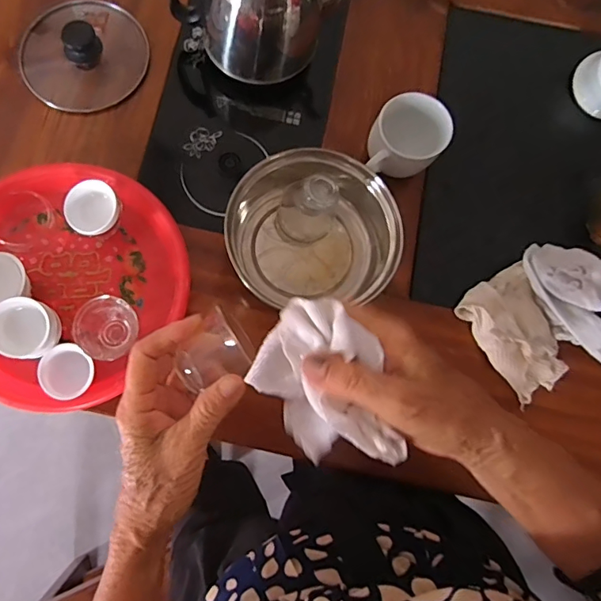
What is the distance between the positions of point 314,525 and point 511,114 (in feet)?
1.71

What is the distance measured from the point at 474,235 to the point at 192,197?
0.32 m

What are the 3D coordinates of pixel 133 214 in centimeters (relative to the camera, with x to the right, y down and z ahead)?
(-18.6, -9.4, 49.6)

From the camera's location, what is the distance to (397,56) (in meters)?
0.60

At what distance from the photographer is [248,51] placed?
0.53 m

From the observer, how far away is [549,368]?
20.89 inches

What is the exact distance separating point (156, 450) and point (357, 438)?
119mm

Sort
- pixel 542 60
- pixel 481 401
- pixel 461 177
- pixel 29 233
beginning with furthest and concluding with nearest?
pixel 542 60 > pixel 461 177 > pixel 29 233 > pixel 481 401

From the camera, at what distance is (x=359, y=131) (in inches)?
22.68

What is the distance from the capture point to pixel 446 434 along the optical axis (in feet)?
0.88

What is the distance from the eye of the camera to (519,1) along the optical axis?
0.65 m

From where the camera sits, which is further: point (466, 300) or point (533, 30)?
point (533, 30)

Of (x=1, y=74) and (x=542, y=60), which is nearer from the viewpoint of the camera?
(x=1, y=74)

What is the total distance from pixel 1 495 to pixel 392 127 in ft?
3.83

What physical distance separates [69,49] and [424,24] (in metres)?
0.43

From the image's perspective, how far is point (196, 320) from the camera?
0.989 feet

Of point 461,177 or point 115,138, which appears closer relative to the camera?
point 115,138

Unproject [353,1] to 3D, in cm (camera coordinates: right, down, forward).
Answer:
(6.2, -38.3, 62.0)

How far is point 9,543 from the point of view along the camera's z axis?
1026mm

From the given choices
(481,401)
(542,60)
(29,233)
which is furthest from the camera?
(542,60)

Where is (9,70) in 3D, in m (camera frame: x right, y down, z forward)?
(-0.347, -0.275, 0.511)

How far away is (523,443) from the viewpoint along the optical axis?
0.930 ft

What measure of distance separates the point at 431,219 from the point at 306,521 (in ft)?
1.15
